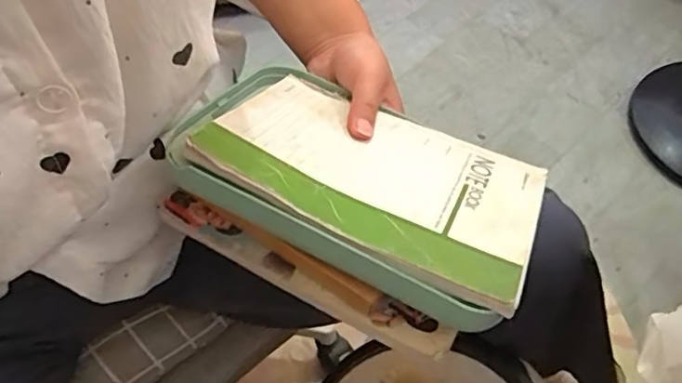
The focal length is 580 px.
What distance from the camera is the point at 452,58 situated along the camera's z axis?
52.80 inches

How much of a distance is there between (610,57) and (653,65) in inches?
3.48

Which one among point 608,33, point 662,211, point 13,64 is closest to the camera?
point 13,64

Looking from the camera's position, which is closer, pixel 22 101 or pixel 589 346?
pixel 22 101

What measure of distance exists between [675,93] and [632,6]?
1.036 feet

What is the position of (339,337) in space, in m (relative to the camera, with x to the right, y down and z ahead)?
(-0.002, 0.220, 0.868)

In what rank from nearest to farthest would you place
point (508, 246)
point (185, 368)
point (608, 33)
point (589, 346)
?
point (508, 246), point (185, 368), point (589, 346), point (608, 33)

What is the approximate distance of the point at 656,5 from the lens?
53.83 inches

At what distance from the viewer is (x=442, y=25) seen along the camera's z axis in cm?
139.9

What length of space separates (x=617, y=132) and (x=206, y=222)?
102.2 centimetres

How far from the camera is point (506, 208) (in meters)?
0.354

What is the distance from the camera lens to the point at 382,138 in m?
0.406

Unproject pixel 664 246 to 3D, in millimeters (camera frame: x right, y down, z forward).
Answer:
(552, 94, 984)

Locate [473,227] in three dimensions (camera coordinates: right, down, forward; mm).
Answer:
(77, 21, 335)

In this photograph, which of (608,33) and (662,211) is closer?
(662,211)

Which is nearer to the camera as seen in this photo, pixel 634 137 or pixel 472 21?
pixel 634 137

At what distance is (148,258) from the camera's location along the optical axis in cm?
42.0

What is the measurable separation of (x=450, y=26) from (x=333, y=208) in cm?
116.7

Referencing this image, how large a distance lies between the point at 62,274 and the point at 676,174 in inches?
42.36

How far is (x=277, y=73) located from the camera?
0.434 meters

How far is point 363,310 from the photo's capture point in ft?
1.116

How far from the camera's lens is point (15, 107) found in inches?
10.24

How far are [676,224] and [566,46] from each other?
47.9 centimetres
